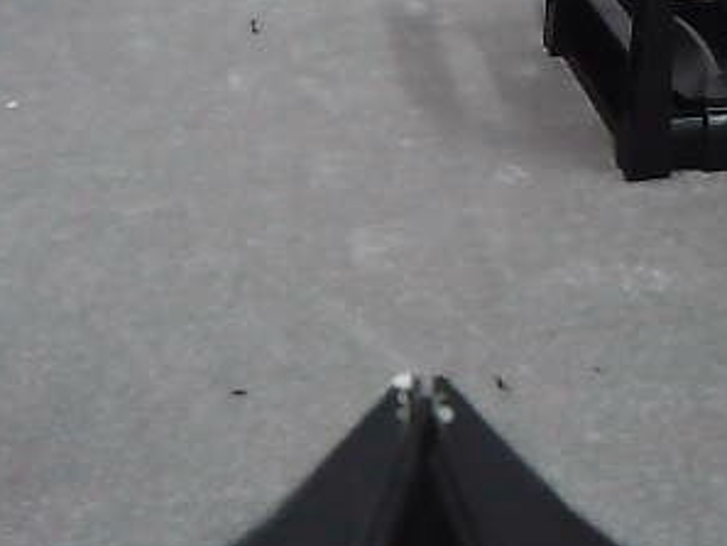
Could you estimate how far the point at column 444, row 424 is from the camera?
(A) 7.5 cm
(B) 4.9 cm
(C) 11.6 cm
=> C
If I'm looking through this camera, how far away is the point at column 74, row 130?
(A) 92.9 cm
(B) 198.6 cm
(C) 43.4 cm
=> C
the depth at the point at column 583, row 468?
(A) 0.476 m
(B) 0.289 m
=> B
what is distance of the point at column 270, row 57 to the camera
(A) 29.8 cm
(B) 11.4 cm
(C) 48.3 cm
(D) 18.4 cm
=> C
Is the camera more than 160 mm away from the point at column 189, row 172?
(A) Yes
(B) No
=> A
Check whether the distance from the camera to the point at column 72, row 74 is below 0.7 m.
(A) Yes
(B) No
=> A
